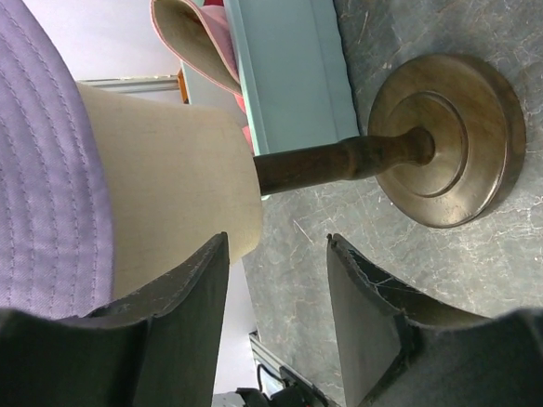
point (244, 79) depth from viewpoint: 0.335 m
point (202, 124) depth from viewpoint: 0.201 m
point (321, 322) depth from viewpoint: 0.619 m
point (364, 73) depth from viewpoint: 0.397 m
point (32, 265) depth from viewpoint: 0.136 m
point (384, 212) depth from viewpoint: 0.416 m
